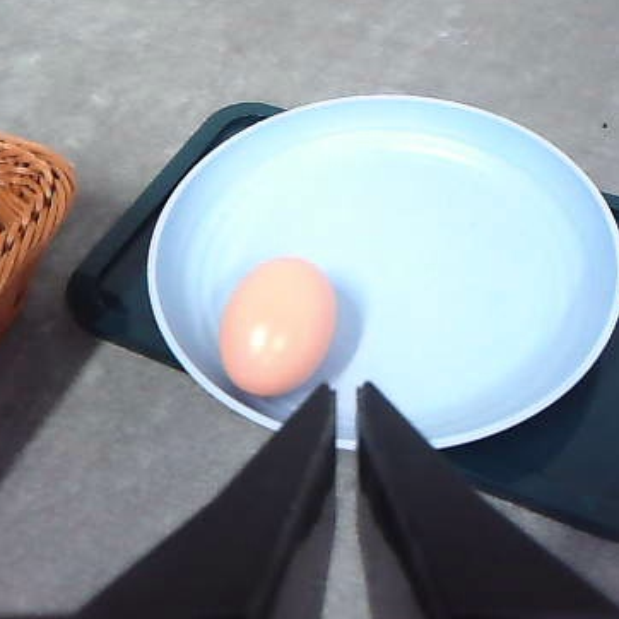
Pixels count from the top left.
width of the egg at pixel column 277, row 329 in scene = 4.3 cm
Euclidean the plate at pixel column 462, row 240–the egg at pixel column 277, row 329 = 11.2 cm
